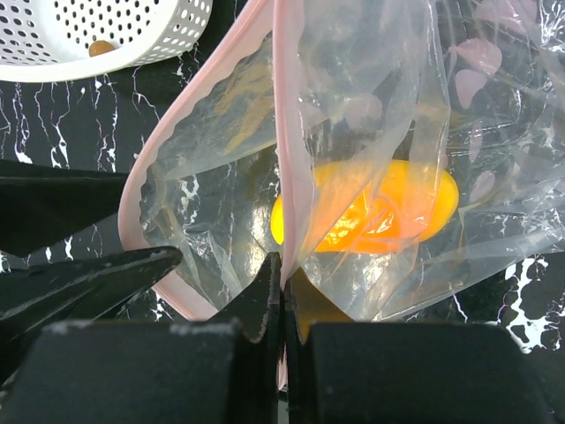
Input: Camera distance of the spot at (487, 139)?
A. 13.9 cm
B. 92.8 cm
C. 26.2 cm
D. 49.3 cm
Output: C. 26.2 cm
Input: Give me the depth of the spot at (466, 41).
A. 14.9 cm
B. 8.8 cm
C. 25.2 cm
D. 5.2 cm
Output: C. 25.2 cm
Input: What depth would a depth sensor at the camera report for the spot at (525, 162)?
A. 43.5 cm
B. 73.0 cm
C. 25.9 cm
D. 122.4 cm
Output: C. 25.9 cm
